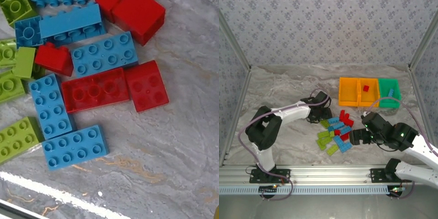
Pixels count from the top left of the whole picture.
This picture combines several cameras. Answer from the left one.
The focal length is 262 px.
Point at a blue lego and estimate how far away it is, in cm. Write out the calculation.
Pixel: (76, 146)
Endpoints: (45, 156), (105, 138)
Size in the image = sqrt((105 - 45)**2 + (156 - 138)**2) = 63 px
Physical size ~ 6.5 cm
Distance = focal length * physical size / size in the image = 262 * 6.5 / 63 = 27.0 cm
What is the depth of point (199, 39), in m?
0.255
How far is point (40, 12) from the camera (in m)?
0.299
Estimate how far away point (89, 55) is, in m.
0.263
